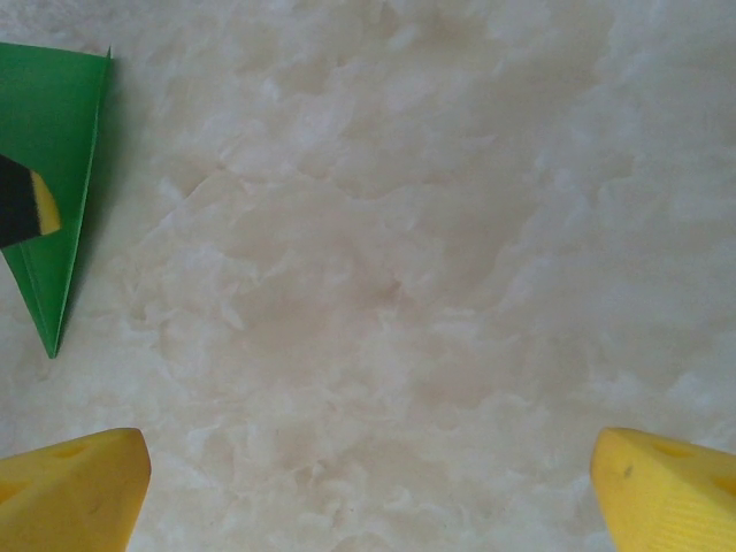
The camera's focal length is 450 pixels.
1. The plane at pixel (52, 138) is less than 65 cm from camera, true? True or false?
true
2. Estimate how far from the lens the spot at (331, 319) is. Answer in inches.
It's 8.4 in away.
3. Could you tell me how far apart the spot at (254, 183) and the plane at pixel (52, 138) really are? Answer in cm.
Approximately 15.9 cm.
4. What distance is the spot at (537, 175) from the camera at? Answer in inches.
Somewhere near 7.5 in.
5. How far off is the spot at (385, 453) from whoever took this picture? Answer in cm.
19.2 cm or so.
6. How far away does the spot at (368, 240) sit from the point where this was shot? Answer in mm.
Around 214 mm.
